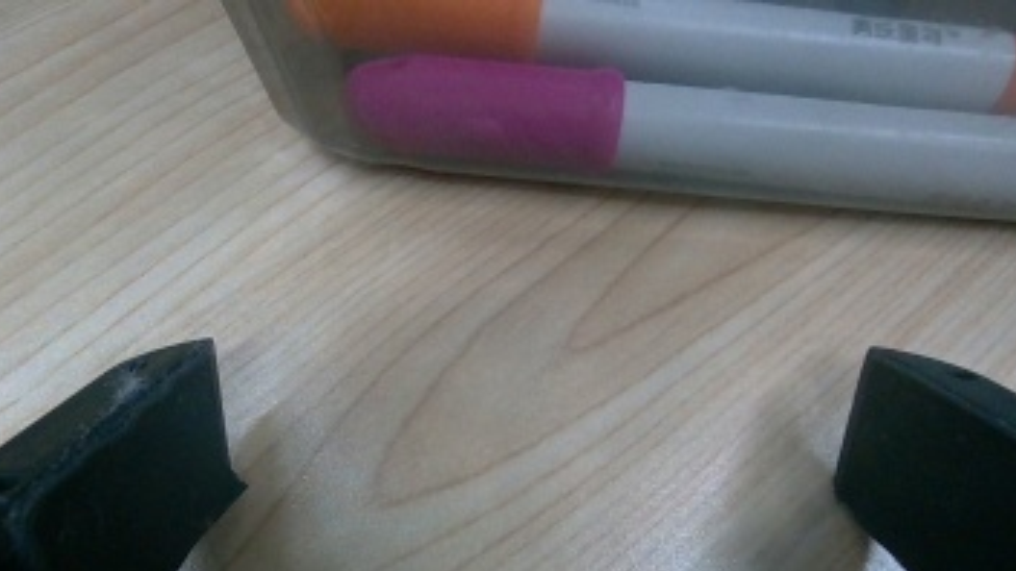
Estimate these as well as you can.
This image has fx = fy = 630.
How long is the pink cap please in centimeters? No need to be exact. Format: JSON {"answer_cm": 5}
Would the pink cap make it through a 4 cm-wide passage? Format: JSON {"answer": true}
